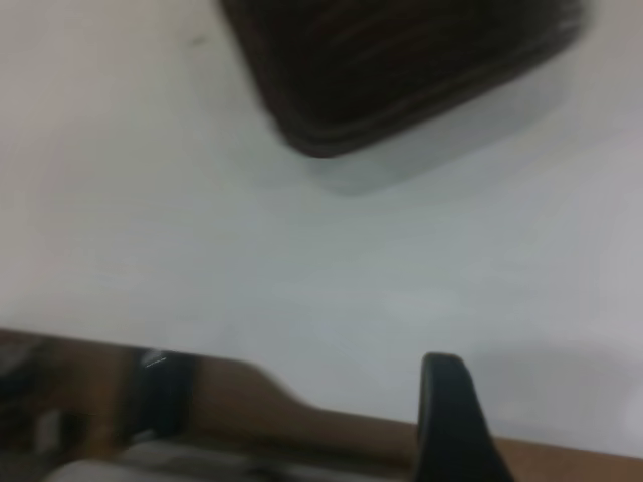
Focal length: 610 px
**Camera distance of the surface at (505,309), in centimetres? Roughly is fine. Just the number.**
41

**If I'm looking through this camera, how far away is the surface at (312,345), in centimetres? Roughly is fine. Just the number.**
43

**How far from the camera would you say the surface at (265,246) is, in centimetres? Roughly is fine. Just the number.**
45

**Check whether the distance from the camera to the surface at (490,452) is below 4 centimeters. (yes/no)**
No

